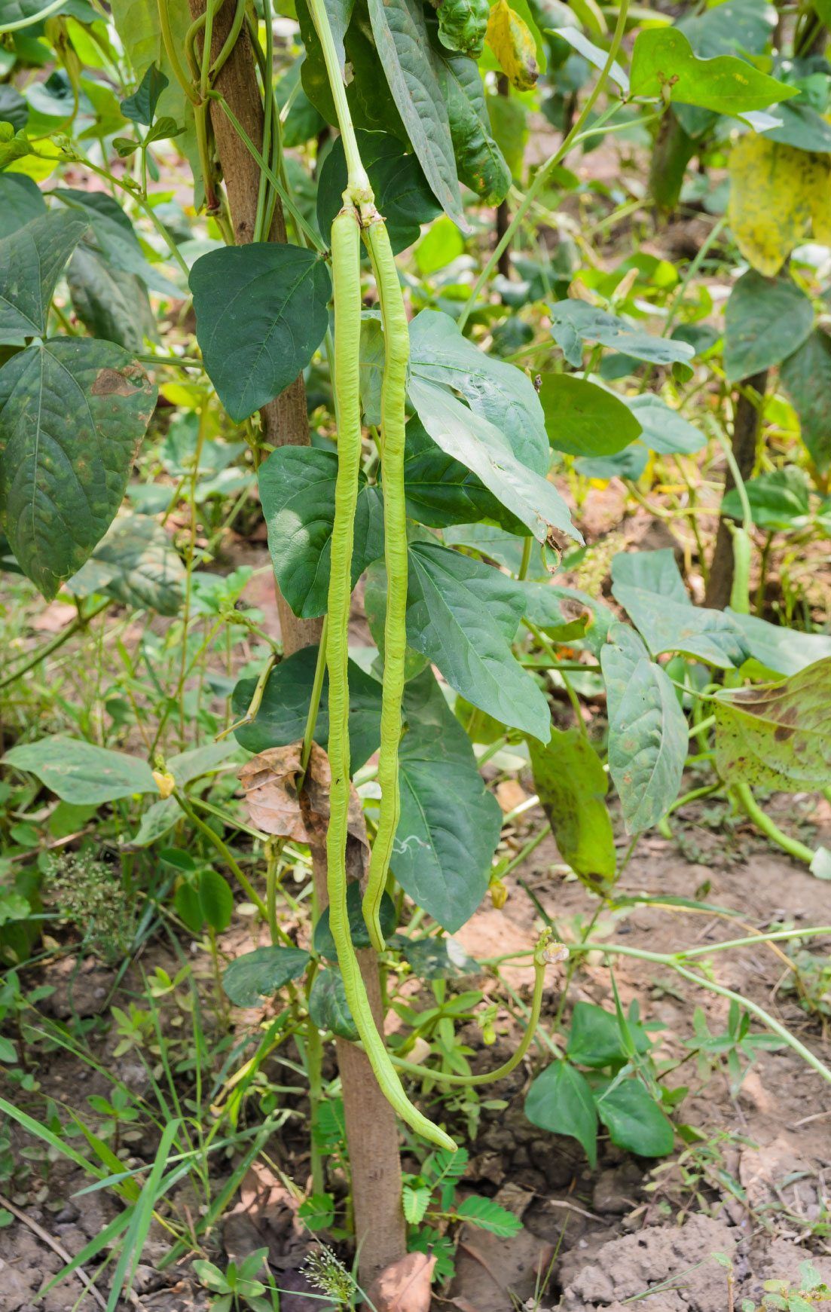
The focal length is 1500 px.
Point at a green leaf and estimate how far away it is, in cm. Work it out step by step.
Location: (442, 812)
Endpoints: (429, 671), (437, 949)
Span in the image = √((437 - 429)² + (949 - 671)²) = 278 px
Actual span ≈ 15.1 cm
Depth = focal length · actual span / span in the image = 1500 · 15.1 / 278 = 81.5 cm
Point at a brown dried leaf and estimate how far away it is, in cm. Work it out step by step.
Location: (303, 805)
Endpoints: (246, 761), (367, 856)
Span in the image = √((367 - 246)² + (856 - 761)²) = 154 px
Actual span ≈ 7.9 cm
Depth = focal length · actual span / span in the image = 1500 · 7.9 / 154 = 76.9 cm
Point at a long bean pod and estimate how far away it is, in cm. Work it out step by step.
Location: (340, 656)
Endpoints: (340, 217), (432, 1142)
Span in the image = √((432 - 340)² + (1142 - 217)²) = 930 px
Actual span ≈ 39.8 cm
Depth = focal length · actual span / span in the image = 1500 · 39.8 / 930 = 64.2 cm
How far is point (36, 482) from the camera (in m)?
0.784
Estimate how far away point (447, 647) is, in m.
0.746
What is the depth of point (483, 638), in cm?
75.3
